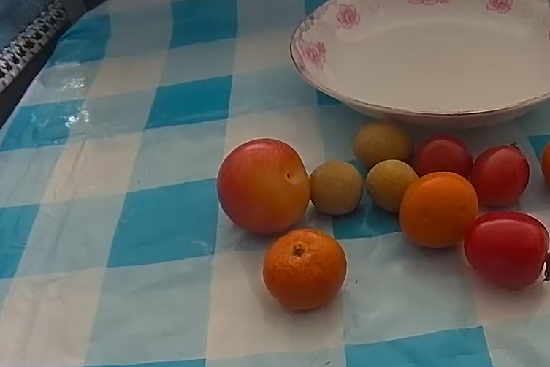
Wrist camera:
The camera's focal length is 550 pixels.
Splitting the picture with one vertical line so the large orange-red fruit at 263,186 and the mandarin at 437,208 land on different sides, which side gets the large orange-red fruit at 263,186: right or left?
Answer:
left
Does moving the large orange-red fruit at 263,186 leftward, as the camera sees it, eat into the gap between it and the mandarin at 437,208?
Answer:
no
